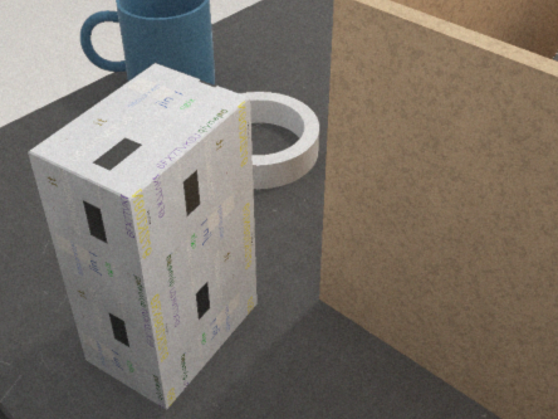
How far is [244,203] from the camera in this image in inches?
16.69

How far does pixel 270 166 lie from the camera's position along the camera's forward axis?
0.567 metres

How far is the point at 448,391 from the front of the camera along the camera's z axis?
0.447m

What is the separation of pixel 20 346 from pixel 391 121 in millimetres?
273

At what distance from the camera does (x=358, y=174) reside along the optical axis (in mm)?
406

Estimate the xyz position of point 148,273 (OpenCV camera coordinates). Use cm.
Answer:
(-6.3, 3.1, 36.3)

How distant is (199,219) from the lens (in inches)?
15.20

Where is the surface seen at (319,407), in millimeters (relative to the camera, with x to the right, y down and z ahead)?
(24, 114, 439)

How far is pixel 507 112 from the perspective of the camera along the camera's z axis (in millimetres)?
320

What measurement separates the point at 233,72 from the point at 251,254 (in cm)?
29.4

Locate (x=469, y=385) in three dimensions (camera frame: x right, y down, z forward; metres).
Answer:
(0.110, 0.101, 0.438)

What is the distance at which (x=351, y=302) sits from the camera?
476 mm

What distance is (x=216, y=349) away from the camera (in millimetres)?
466

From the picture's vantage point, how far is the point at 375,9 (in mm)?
339

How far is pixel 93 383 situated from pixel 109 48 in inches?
74.22

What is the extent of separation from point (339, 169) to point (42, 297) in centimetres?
22.5

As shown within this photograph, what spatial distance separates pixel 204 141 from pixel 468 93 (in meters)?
0.126
